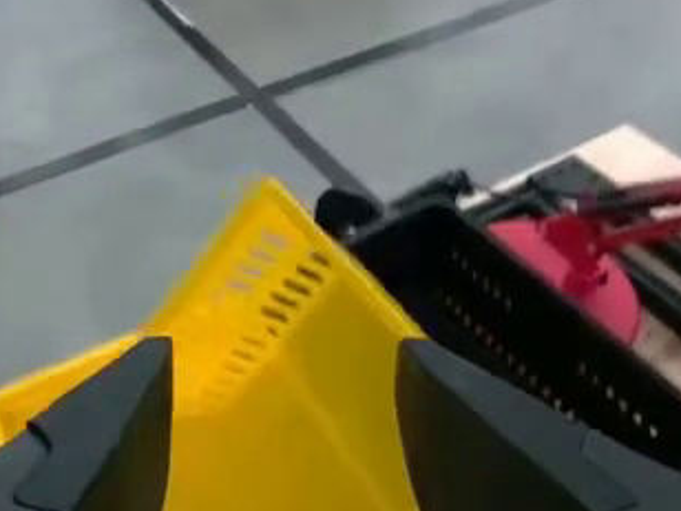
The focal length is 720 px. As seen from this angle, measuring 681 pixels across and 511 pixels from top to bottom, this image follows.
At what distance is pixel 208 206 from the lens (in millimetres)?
1810

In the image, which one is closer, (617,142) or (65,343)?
(617,142)

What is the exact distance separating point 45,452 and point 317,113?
2042 millimetres

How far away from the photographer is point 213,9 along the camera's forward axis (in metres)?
2.449

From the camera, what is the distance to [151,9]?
2.447m

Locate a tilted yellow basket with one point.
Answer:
[281,401]

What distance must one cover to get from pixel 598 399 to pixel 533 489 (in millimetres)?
256

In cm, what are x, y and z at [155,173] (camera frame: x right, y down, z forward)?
(-50.2, -22.1, 188.3)

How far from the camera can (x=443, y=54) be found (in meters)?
2.313

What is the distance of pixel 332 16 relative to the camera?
244.5 centimetres

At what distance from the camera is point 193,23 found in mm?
2383

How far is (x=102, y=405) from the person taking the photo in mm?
77

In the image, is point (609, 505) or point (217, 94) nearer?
point (609, 505)

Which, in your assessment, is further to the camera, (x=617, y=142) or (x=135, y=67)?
(x=135, y=67)

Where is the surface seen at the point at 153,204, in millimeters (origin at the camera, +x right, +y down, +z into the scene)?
(-487, -132, 1805)

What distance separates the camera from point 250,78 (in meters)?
2.174

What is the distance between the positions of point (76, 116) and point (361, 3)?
1.078m

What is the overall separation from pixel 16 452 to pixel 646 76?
2456 mm
